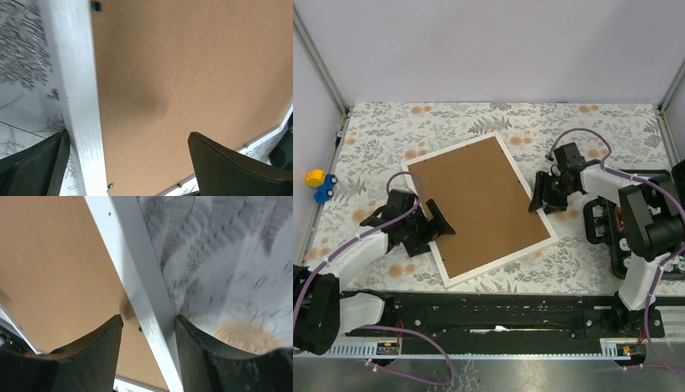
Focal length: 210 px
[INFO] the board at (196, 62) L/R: right
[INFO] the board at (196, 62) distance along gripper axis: 2.2 in
